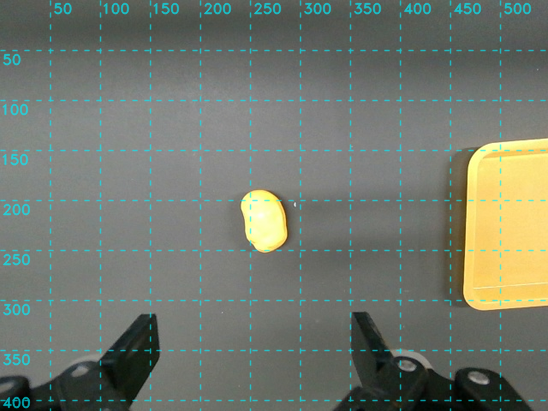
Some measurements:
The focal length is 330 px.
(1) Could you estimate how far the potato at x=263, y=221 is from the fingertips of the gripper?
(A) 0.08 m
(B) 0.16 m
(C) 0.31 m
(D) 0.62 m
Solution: (C) 0.31 m
